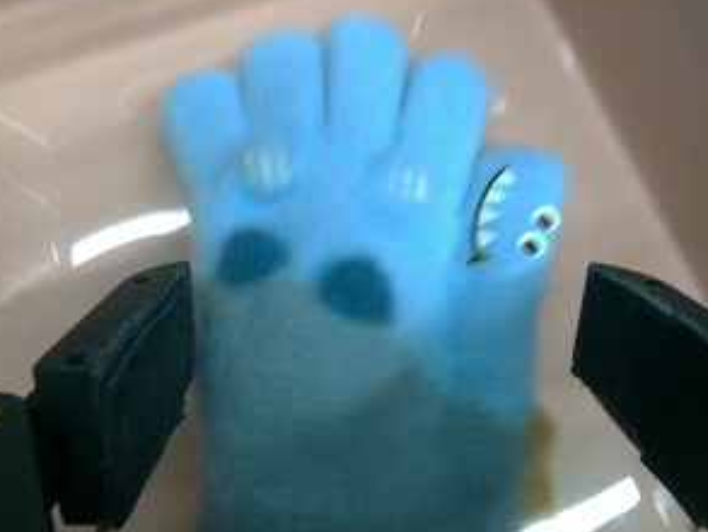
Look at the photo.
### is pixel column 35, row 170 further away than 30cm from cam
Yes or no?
no

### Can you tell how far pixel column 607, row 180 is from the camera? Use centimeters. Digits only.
15

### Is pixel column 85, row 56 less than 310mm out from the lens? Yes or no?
yes

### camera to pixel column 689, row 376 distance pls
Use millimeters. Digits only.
71

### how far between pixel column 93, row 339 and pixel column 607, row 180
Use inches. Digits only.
5

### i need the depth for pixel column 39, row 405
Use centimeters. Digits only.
6

